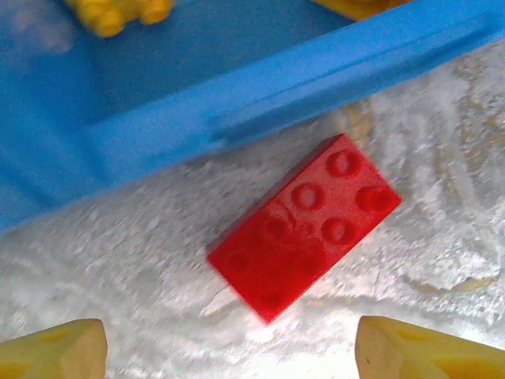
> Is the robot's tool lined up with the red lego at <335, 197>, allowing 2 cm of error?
No.
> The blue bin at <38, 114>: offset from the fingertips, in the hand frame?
Left 3.4 cm, then up 5.6 cm, then back 0.2 cm.
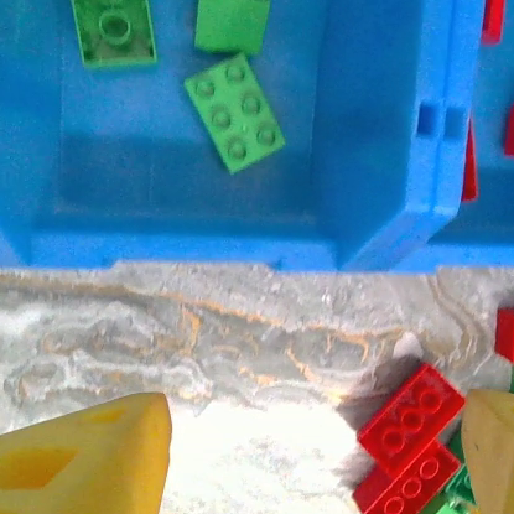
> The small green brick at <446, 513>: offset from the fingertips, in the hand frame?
Right 8.3 cm, then down 21.2 cm, then forward 12.7 cm.
